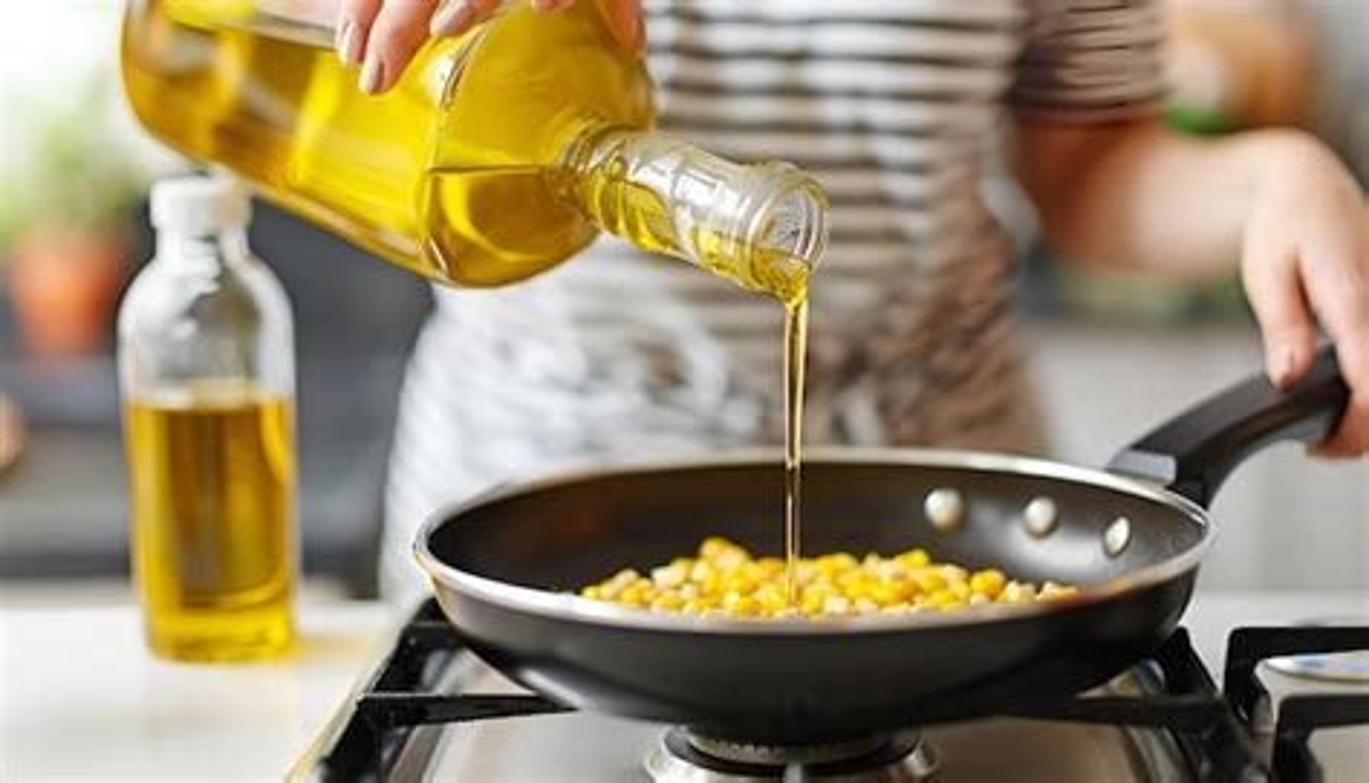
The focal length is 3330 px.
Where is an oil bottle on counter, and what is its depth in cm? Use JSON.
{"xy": [212, 434], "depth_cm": 137.6}
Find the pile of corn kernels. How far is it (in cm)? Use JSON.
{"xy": [818, 585], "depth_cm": 127.0}
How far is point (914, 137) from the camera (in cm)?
156.7
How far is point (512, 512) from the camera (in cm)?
130.1
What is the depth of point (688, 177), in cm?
115.8
